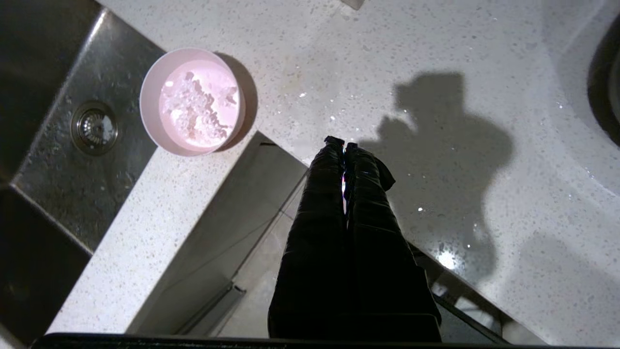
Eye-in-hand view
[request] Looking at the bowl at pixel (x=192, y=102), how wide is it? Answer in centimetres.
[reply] 11.9cm
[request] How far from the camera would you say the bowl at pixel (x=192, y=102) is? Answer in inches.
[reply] 14.7in
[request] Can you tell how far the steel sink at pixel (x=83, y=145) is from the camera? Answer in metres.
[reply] 0.682m
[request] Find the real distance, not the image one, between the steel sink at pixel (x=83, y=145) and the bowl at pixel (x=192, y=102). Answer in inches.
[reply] 18.6in
